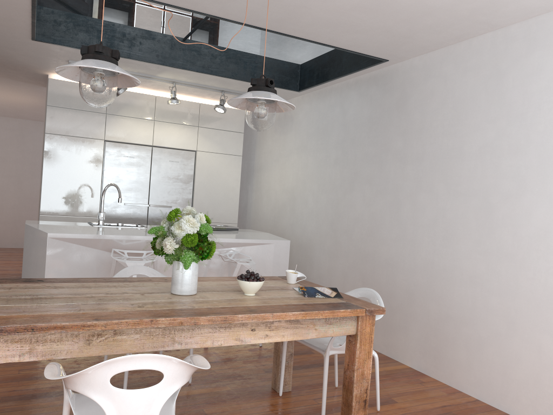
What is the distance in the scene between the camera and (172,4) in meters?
3.22

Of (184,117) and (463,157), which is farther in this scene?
(184,117)

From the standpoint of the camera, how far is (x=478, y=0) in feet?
9.32

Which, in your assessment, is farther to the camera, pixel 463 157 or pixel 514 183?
pixel 463 157

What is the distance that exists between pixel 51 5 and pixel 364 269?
363cm

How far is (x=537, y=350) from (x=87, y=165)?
15.8 feet

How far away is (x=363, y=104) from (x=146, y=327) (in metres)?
3.32

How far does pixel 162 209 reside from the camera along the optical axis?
6.00 m

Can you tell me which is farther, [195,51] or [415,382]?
[195,51]

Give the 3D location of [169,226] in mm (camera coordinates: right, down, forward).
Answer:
(-511, 89, 2296)

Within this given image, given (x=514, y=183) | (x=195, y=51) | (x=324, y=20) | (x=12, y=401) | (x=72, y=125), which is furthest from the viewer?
(x=72, y=125)

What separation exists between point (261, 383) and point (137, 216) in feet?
10.7

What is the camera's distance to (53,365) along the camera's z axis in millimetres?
1719

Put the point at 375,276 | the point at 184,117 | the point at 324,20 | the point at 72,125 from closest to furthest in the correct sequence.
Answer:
the point at 324,20, the point at 375,276, the point at 72,125, the point at 184,117

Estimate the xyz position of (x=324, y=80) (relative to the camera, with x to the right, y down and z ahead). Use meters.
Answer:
(0.50, -1.31, 4.93)

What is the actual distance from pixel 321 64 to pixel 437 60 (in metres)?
1.53

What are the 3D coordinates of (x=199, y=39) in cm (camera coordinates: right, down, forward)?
(-77, -168, 481)

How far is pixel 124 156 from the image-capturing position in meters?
5.76

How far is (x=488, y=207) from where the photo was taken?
10.6 ft

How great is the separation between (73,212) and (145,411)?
4.39m

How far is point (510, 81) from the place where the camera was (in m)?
3.15

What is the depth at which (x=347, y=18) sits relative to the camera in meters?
3.25

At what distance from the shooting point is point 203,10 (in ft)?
10.8
